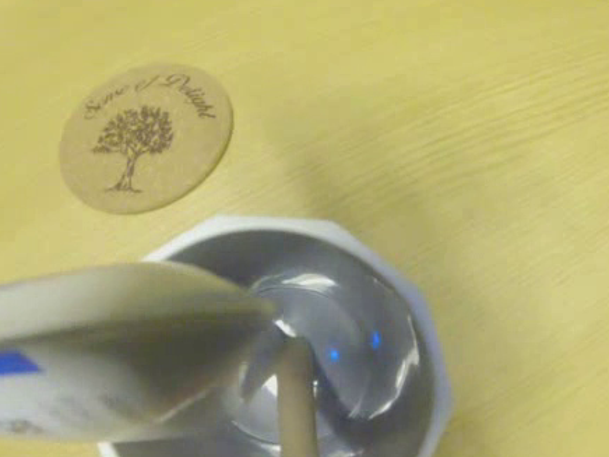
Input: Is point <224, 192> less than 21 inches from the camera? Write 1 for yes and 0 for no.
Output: 1
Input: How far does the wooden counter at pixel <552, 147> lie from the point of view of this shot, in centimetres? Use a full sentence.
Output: The wooden counter at pixel <552, 147> appears at a camera distance of 23.2 centimetres.
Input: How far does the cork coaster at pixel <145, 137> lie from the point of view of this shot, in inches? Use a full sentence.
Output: The cork coaster at pixel <145, 137> lies at roughly 8.9 inches from the camera.
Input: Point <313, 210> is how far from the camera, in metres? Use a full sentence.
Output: Point <313, 210> is at a depth of 0.217 metres.
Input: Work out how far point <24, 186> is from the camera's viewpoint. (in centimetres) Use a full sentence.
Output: The depth of point <24, 186> is 21.8 centimetres.
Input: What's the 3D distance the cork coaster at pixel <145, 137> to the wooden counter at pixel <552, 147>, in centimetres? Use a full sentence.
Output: Taking depth into account, the cork coaster at pixel <145, 137> and the wooden counter at pixel <552, 147> are 21.7 centimetres apart.
